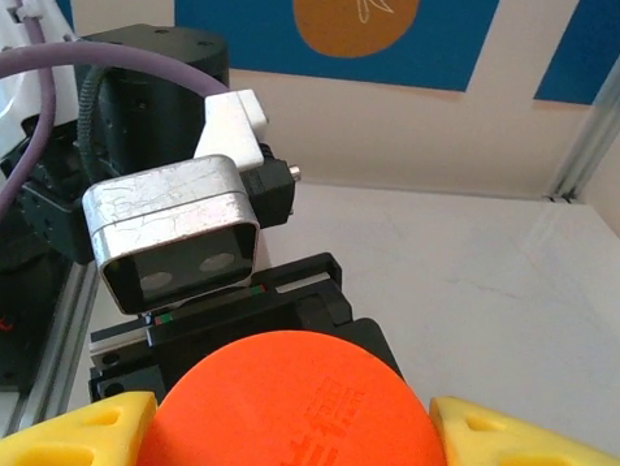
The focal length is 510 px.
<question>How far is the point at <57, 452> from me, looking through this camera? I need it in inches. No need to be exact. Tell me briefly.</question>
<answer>3 inches.</answer>
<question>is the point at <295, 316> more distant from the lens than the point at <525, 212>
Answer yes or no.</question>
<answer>no</answer>
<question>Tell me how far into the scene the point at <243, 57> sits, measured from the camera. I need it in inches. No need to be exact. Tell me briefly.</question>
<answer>Roughly 26 inches.</answer>
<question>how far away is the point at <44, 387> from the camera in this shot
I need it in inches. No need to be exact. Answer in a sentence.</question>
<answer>It's 17 inches away.</answer>
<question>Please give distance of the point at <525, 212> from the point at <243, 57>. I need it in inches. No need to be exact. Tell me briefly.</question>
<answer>Approximately 18 inches.</answer>
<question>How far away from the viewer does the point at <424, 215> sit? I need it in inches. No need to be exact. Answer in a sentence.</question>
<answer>It's about 28 inches away.</answer>
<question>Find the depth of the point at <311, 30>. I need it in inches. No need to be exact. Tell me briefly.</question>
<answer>Roughly 26 inches.</answer>
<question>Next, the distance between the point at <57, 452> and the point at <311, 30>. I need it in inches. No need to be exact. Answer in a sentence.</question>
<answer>It's about 26 inches.</answer>
